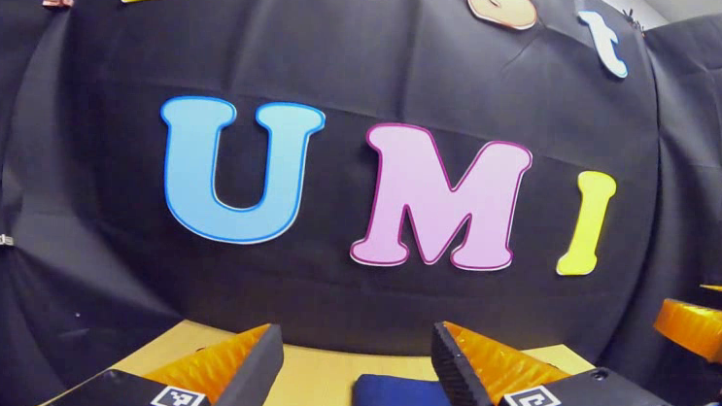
spatial distance the surface at 363,171 to the surface at 299,287 = 28.5 cm
range to the surface at 311,4 = 52.1 cm
estimated depth of the surface at 377,173 = 56.7 cm
